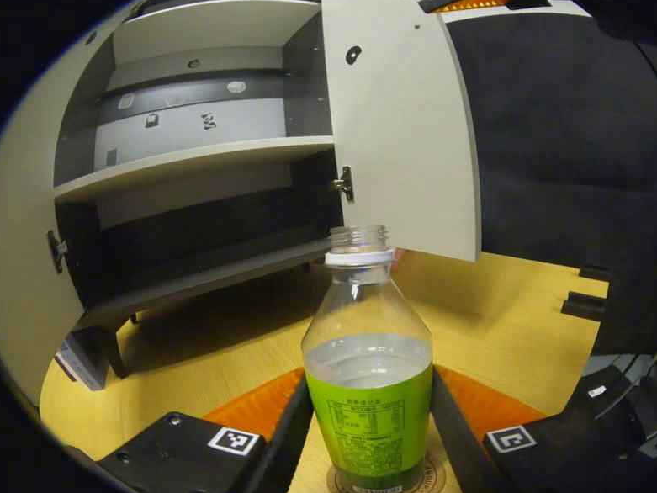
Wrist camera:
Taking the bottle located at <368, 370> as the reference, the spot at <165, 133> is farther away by 39.2 cm.
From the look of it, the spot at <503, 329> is 31.9 cm from the camera.
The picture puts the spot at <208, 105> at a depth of 52.0 cm.
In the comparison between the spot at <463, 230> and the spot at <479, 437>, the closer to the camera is the spot at <479, 437>.
